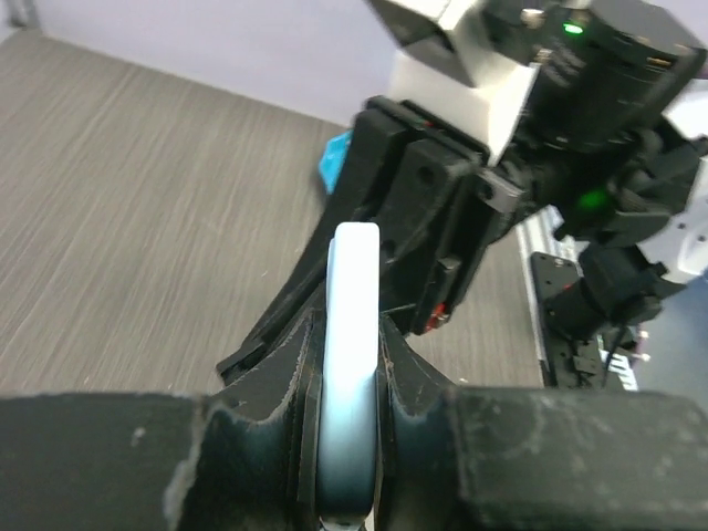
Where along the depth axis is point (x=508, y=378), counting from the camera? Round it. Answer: around 46 cm
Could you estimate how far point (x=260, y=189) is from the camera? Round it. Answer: around 52 cm
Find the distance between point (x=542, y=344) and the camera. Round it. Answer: around 50 cm
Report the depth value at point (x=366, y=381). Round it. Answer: around 9 cm
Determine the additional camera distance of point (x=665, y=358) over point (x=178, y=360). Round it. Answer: around 17 cm
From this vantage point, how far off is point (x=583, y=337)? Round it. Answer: around 50 cm
